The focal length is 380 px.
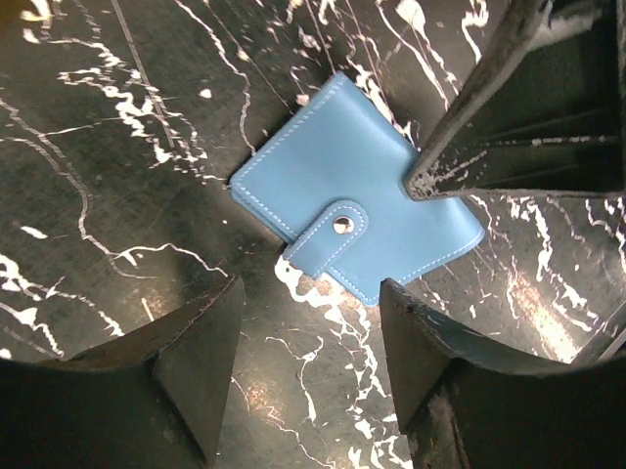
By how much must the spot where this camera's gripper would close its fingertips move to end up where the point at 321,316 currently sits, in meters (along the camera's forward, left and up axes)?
(0.066, -0.006, -0.025)

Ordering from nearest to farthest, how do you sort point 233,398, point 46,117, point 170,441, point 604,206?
point 170,441 < point 46,117 < point 233,398 < point 604,206

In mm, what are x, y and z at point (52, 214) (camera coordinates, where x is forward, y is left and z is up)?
(174, 121, 11)

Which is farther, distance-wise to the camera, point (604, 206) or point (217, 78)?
point (604, 206)

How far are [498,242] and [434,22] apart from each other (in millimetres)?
137

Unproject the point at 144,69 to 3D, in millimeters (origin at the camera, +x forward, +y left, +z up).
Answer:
(177, 80, 79)

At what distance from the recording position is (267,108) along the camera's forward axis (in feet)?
0.637

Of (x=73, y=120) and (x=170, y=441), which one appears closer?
(x=170, y=441)

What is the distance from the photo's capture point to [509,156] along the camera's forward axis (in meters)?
0.143

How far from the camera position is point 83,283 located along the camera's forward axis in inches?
7.11

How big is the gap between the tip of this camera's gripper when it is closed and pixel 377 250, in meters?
0.056

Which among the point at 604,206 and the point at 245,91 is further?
the point at 604,206

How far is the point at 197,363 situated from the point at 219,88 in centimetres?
14.2

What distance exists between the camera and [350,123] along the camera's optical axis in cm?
15.9

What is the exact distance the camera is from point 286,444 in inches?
8.59

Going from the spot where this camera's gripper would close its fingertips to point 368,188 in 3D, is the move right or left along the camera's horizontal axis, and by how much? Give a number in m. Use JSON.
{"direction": "right", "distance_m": 0.027}

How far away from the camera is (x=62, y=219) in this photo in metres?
0.175

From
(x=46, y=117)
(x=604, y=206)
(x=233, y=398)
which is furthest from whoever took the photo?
(x=604, y=206)

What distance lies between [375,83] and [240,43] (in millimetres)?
74

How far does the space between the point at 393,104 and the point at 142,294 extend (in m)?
0.167

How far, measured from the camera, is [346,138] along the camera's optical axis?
16.2cm

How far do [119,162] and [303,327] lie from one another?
4.96 inches

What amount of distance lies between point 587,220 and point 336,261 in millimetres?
189

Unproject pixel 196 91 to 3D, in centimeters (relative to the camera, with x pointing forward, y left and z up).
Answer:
(18.4, 5.7, 7.1)

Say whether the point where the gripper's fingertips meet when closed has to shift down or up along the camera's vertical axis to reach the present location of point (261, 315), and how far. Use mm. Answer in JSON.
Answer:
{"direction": "down", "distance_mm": 22}

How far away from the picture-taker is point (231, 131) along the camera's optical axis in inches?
7.51

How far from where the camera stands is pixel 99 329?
0.185 meters
